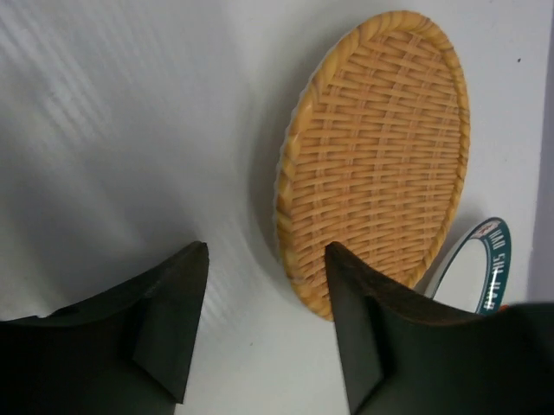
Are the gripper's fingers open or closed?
The gripper's fingers are open, with a gap between them.
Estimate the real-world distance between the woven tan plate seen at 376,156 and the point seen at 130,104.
Straight line: 0.138m.
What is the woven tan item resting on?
It is resting on a pale, smooth surface.
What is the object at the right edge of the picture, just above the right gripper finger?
It is a white dish with a dark teal patterned rim, partly hidden by the gripper.
